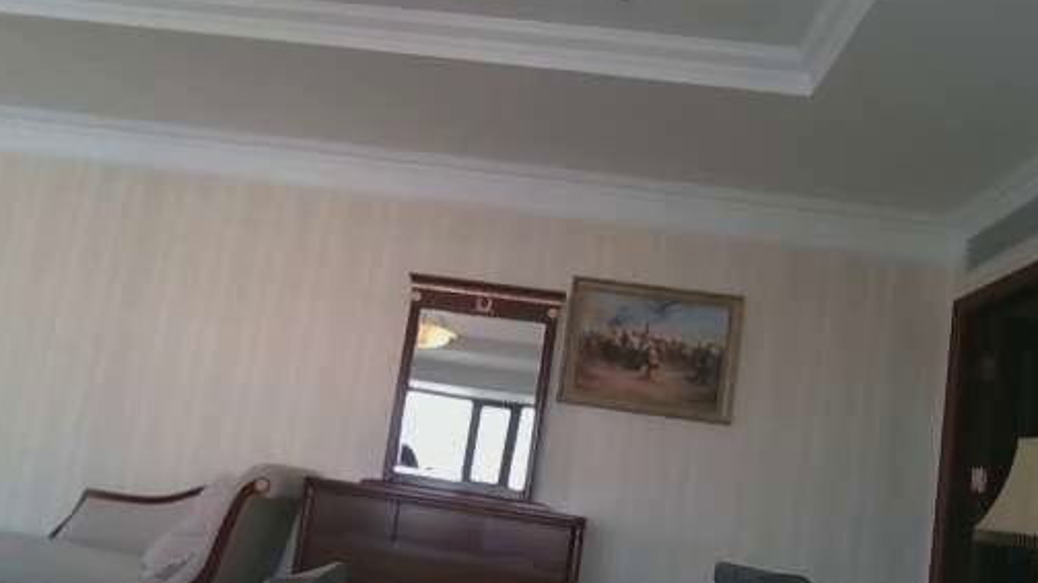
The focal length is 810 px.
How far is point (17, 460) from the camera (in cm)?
389.0
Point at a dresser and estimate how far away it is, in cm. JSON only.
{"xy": [454, 557], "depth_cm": 323.3}
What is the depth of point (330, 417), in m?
3.822
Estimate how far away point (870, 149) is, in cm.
322.1
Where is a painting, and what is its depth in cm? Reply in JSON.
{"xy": [651, 351], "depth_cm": 375.6}
